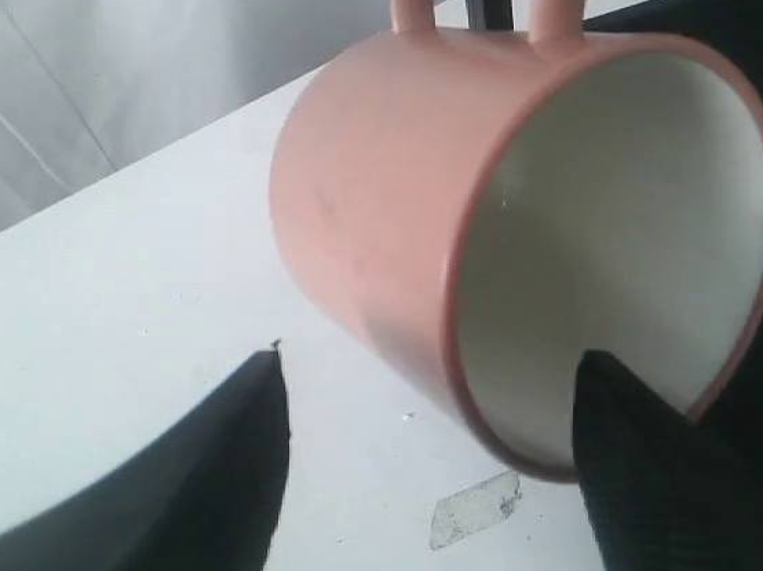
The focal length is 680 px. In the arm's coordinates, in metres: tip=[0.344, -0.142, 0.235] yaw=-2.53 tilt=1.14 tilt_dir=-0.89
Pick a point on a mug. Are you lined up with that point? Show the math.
Mug: at (384, 209)
Going straight down, the gripper lands at: (431, 399)
Offset right in the image ≈ -0.004 m
Offset up in the image ≈ 0.021 m
Image right, in the arm's axes = (cos(yaw), sin(yaw)) = (cos(-2.53), sin(-2.53)) = (-0.819, -0.574)
Image up, in the arm's axes = (-sin(yaw), cos(yaw)) = (0.574, -0.819)
Move = offset right * image right + offset up * image up = -0.004 * (-0.819, -0.574) + 0.021 * (0.574, -0.819) = (0.015, -0.015) m
Goal = tip + move = (0.344, -0.142) + (0.015, -0.015) = (0.359, -0.157) m
Distance to move = sqrt(0.015^2 + (-0.015)^2) = 0.021 m
Lined up (within 0.02 m)? 0.021 >= 0.02, so no
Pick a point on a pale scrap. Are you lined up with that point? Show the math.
Pale scrap: at (474, 509)
Going straight down, the gripper lands at: (431, 399)
Offset right in the image ≈ -0.011 m, after correcting for the viewing angle (in raw pixels, the point is right of the landing spot)
Offset up in the image ≈ 0.068 m, after correcting for the viewing angle (in raw pixels, the point is below the landing spot)
Image right, in the arm's axes = (cos(yaw), sin(yaw)) = (cos(-2.53), sin(-2.53)) = (-0.819, -0.574)
Image up, in the arm's axes = (-sin(yaw), cos(yaw)) = (0.574, -0.819)
Move = offset right * image right + offset up * image up = -0.011 * (-0.819, -0.574) + 0.068 * (0.574, -0.819) = (0.048, -0.049) m
Goal = tip + move = (0.344, -0.142) + (0.048, -0.049) = (0.392, -0.191) m
Distance to move = sqrt(0.048^2 + (-0.049)^2) = 0.069 m
Lined up (within 0.02 m)? 0.069 >= 0.02, so no
